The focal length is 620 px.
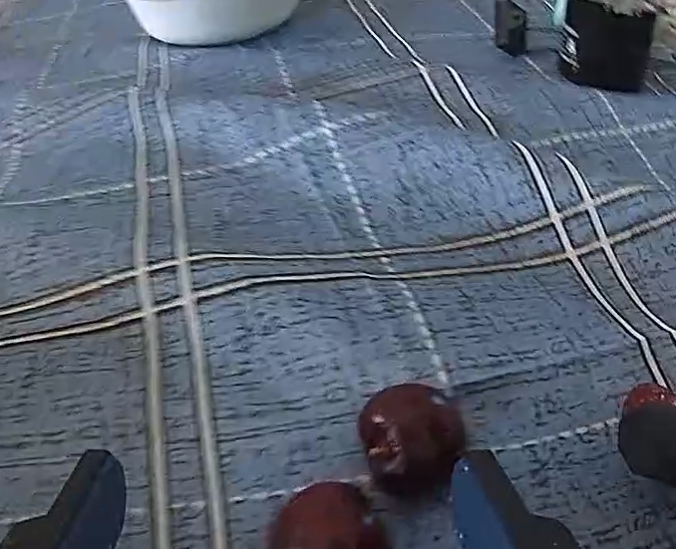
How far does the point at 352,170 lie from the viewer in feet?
0.81

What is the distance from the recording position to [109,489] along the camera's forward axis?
3.99 inches

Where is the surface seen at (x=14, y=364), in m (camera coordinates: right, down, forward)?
(-0.107, 0.029, 0.183)

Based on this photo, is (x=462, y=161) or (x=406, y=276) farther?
(x=462, y=161)

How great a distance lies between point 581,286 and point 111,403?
163 millimetres

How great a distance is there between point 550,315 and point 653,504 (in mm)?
72

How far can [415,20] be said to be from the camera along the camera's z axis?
40.6 centimetres

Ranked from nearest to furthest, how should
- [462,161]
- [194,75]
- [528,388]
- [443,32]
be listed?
[528,388], [462,161], [194,75], [443,32]

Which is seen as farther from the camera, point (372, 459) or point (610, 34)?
point (610, 34)

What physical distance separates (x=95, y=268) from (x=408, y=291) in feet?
0.36

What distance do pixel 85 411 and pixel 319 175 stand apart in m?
0.13

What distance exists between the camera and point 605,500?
0.15 metres

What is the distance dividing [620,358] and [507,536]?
118 mm

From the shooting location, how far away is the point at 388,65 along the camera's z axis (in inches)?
13.03

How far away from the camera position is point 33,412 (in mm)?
169

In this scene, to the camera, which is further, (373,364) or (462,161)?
(462,161)

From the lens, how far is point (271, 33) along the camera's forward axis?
0.39 metres

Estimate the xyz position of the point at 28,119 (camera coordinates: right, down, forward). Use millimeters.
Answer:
(-172, -90, 307)

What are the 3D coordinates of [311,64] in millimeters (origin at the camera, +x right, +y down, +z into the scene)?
(-14, -121, 340)

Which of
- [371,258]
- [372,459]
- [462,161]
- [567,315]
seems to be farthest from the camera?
[462,161]

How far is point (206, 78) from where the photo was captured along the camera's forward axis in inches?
13.22

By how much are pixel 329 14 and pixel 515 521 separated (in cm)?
40.6

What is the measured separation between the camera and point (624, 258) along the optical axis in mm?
215
